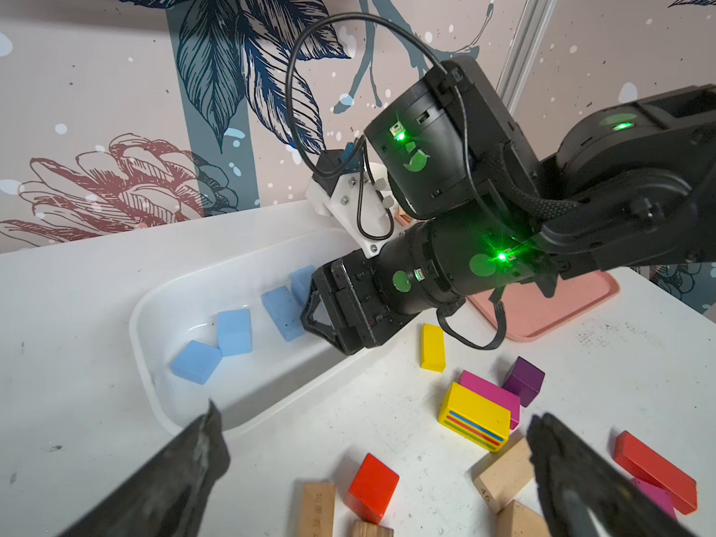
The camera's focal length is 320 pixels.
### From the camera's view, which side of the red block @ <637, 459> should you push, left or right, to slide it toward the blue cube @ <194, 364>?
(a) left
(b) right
(b)

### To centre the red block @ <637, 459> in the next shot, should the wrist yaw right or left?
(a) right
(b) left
(a)

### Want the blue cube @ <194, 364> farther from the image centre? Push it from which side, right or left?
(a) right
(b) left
(a)

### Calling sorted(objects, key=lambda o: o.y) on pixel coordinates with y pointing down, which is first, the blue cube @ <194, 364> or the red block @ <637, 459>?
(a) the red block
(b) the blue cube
(b)

